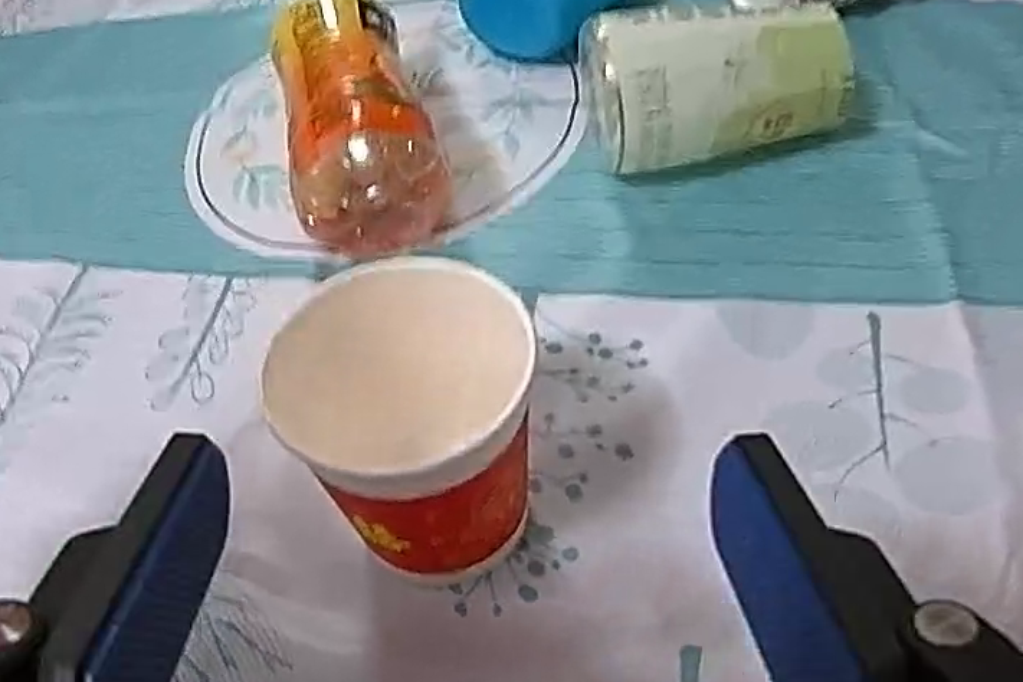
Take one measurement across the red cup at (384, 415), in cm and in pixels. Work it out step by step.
True span ≈ 6.6 cm
Edge pixels: (262, 408), (528, 424)
Span in pixels = √((528 − 262)² + (424 − 408)²) = 266 px
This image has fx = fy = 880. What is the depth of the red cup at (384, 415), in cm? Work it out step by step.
Distance from the camera = focal length × true span / span in pixels = 880 × 6.6 / 266 = 21.8 cm
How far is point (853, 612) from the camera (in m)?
0.079
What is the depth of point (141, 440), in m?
0.306
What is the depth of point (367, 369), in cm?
22.1
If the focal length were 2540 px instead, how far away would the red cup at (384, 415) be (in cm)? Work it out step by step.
Distance from the camera = focal length × true span / span in pixels = 2540 × 6.6 / 266 = 63.0 cm
